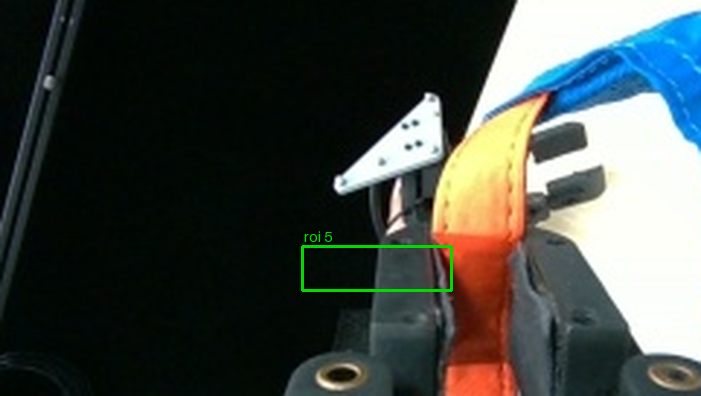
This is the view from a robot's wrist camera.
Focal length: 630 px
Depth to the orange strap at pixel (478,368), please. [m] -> 0.11 m.
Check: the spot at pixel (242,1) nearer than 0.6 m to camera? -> Nope.
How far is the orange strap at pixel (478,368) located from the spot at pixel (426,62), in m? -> 1.26 m.
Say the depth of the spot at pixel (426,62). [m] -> 1.32 m.
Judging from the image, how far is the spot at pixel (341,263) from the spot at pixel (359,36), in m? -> 0.49 m.
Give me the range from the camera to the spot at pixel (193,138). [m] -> 1.25 m.
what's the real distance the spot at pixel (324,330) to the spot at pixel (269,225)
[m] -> 0.30 m.
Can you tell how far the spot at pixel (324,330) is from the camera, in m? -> 1.48 m.
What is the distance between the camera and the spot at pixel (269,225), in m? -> 1.36 m.
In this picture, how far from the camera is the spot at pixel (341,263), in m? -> 1.43 m.
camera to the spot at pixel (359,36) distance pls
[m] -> 1.27 m.
